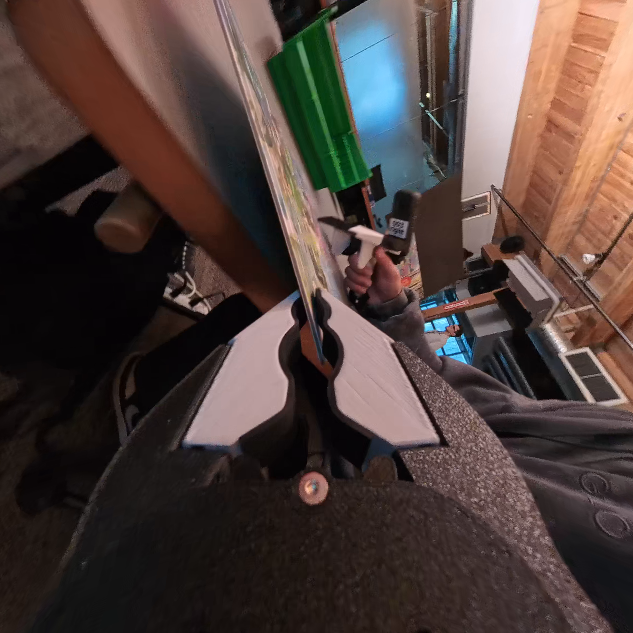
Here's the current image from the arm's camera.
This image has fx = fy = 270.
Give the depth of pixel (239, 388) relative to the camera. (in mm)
Approximately 77 millimeters
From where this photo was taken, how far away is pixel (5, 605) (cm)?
Approximately 44.2 centimeters
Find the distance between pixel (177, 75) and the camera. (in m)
Approximately 0.129 meters
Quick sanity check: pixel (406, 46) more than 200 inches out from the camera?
Nope
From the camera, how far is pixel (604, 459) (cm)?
Approximately 30.2 centimeters
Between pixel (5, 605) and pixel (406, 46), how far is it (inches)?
Approximately 196.4 inches
